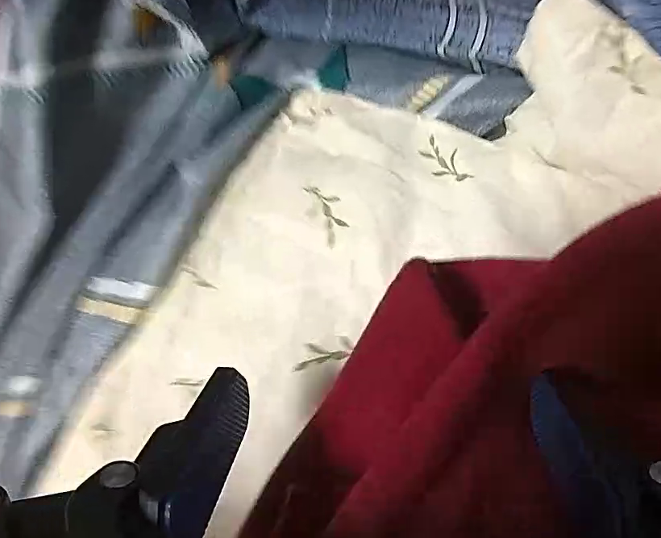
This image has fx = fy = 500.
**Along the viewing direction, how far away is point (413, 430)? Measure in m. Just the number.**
0.101

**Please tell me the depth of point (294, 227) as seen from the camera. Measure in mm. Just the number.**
175

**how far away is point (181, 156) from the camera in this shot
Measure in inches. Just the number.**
9.1

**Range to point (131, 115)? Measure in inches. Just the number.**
9.3

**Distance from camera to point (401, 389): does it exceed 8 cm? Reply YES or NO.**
YES

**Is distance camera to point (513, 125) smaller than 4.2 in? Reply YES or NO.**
NO

